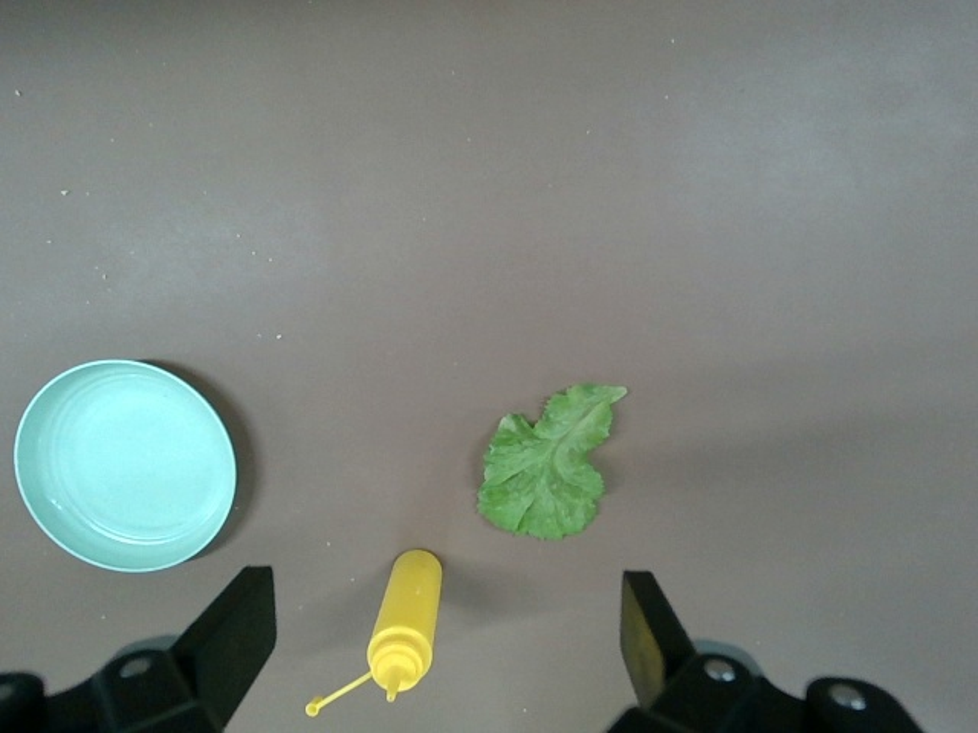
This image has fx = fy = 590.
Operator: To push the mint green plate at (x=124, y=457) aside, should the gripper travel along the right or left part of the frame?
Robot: left
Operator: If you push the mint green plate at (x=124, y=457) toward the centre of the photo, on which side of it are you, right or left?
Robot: left
